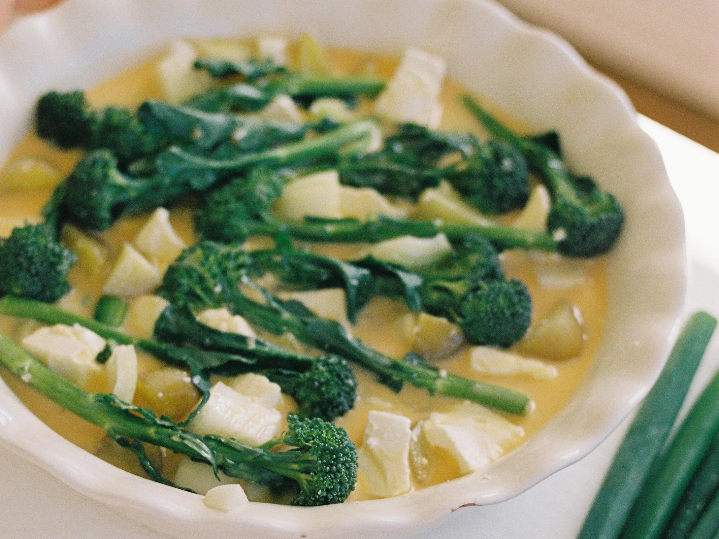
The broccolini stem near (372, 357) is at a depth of 65.2cm.
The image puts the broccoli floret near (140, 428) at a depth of 61.4cm.
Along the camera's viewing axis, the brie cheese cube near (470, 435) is 62.7cm out.
